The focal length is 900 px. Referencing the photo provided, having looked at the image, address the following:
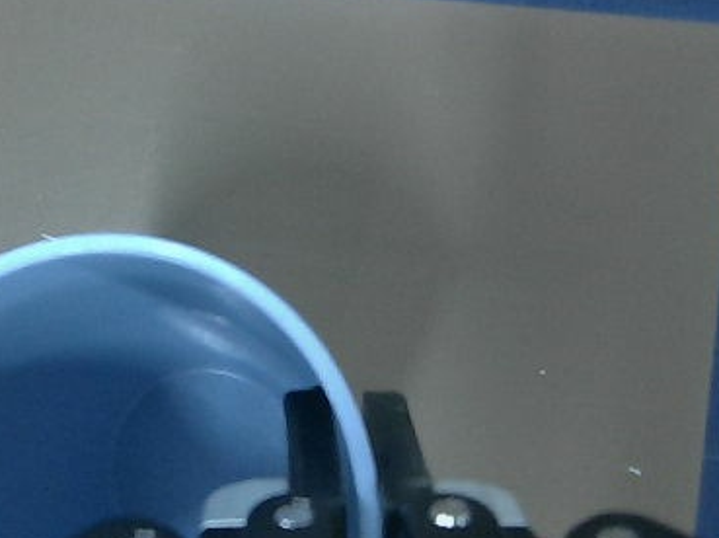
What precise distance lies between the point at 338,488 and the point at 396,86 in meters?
0.133

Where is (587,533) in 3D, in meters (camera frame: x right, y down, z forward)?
(0.026, 0.031, 0.110)

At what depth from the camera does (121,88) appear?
8.86 inches

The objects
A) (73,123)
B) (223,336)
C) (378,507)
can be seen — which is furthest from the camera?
(73,123)

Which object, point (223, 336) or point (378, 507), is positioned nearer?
point (378, 507)

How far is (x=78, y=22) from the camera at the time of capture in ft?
0.735

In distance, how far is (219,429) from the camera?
0.213m

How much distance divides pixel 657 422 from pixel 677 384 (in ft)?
0.035

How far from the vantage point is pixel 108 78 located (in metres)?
0.225

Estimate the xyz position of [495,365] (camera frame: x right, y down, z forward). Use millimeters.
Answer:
(34, 24, 233)

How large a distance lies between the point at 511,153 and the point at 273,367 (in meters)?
0.084

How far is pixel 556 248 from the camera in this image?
234mm

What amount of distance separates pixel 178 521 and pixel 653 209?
0.462 ft

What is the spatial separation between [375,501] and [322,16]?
140 mm

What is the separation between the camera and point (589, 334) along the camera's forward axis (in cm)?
23.5

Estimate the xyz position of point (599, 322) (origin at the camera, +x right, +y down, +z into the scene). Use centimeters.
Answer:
(6.0, 1.3, 23.5)

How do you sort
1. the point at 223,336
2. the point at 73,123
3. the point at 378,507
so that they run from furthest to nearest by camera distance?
the point at 73,123 > the point at 223,336 > the point at 378,507

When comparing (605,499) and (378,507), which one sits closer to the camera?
(378,507)

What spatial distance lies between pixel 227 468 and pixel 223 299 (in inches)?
2.90

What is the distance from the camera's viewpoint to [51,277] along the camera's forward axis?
148 millimetres

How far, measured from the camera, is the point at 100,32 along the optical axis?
0.736 ft

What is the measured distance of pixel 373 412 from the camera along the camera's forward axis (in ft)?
0.501

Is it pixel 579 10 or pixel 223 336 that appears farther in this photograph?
pixel 579 10
